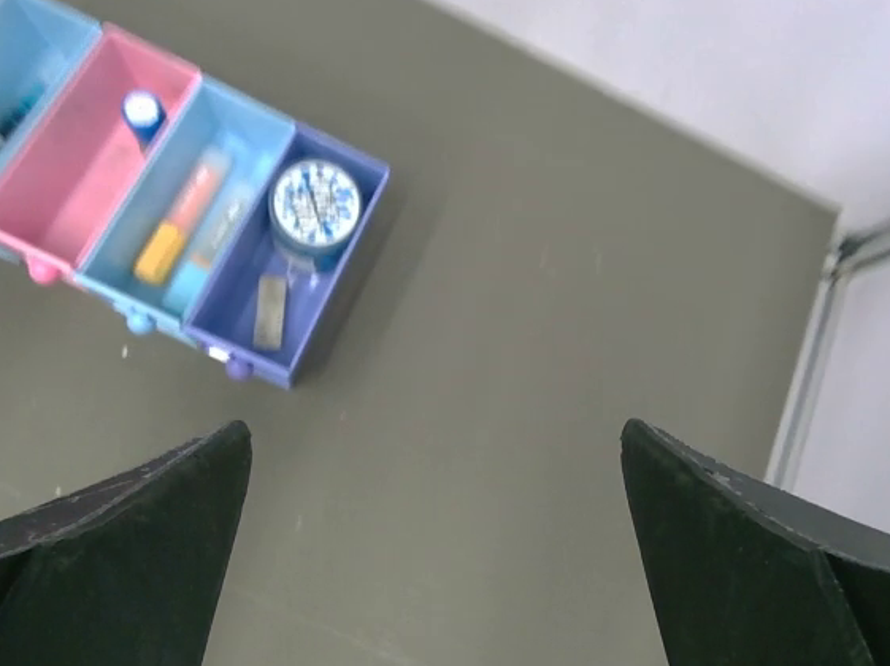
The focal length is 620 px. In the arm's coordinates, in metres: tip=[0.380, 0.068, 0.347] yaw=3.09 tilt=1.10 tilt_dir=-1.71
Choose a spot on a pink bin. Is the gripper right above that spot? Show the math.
Pink bin: at (64, 186)
Spot straight below the gripper: (363, 469)
Offset right in the image ≈ -0.231 m
Offset up in the image ≈ 0.206 m
Image right, in the arm's axes = (cos(yaw), sin(yaw)) = (cos(3.09), sin(3.09)) = (-0.999, 0.052)
Image up, in the arm's axes = (-sin(yaw), cos(yaw)) = (-0.052, -0.999)
Move = offset right × image right + offset up × image up = -0.231 × (-0.999, 0.052) + 0.206 × (-0.052, -0.999) = (0.220, -0.218) m
Target = tip + move = (0.380, 0.068) + (0.220, -0.218) = (0.600, -0.150) m
Length of the move = √(0.220² + (-0.218)²) = 0.310 m
Lined up (within 0.02 m)? 0.310 ≥ 0.02, so no
